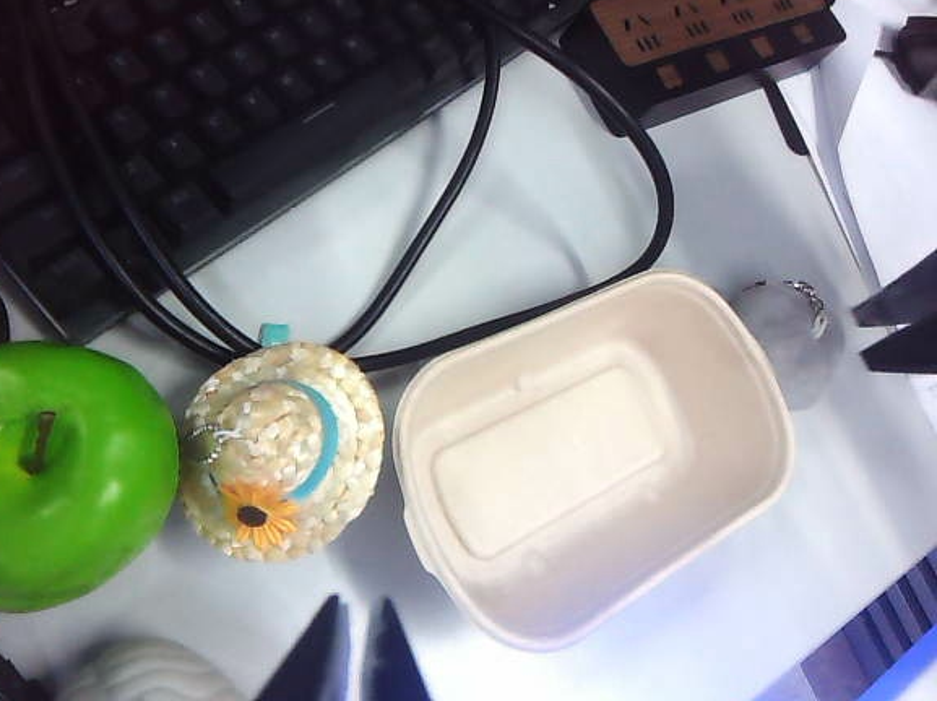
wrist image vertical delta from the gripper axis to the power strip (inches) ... up 0.7
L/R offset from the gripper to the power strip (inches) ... right 6.5
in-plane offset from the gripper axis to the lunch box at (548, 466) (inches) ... right 2.4 / down 5.7
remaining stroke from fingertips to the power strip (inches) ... 15.9
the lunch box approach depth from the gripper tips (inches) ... 7.7
